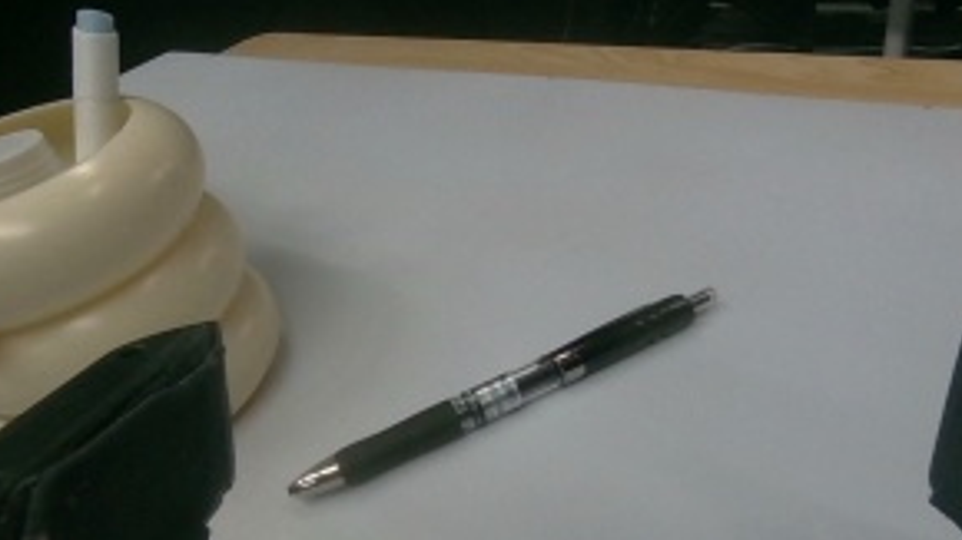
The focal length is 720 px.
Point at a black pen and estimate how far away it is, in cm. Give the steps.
Position in the image: (512, 389)
Edges: (290, 495), (715, 293)
Size in pixels = √((715 - 290)² + (495 - 293)²) = 471 px
True size ≈ 15.1 cm
Depth = focal length · true size / size in pixels = 720 · 15.1 / 471 = 23.1 cm
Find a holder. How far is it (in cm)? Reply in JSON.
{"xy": [54, 246], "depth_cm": 18.6}
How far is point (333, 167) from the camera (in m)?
0.393
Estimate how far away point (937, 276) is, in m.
0.239
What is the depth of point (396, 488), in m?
0.215
